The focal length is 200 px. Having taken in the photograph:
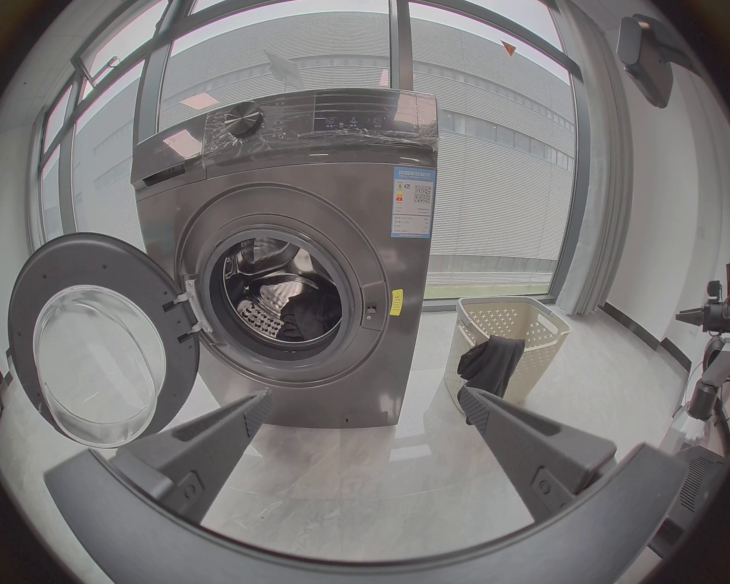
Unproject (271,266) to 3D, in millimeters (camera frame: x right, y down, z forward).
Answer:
(-312, -86, 629)

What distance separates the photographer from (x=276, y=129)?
22.8cm

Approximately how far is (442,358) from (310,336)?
0.650 m

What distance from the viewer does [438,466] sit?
457mm

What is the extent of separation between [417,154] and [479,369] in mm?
517

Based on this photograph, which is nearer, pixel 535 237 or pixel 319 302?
pixel 319 302

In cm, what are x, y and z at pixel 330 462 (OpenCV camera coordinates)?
(-10.1, 50.2, 47.7)

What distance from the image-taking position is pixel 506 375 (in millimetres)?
448

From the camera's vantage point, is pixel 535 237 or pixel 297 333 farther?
pixel 535 237

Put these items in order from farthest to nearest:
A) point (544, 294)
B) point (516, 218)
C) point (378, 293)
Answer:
point (544, 294), point (516, 218), point (378, 293)

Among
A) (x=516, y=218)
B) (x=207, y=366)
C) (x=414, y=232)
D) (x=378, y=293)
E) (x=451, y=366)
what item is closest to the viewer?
(x=414, y=232)

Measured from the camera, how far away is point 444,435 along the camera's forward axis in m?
0.549

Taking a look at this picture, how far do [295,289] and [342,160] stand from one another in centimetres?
48.2

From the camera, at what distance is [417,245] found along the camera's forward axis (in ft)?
1.069

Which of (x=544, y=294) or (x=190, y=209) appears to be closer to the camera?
(x=190, y=209)

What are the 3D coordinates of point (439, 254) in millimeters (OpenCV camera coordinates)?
(456, -228, 1188)

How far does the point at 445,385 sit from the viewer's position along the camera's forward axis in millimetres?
738

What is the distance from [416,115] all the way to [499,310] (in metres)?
0.721

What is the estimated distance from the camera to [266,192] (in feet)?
0.912

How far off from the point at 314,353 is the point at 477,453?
0.595 metres

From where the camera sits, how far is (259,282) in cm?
65.6

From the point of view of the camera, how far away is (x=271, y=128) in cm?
22.6

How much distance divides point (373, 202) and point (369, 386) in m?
0.416
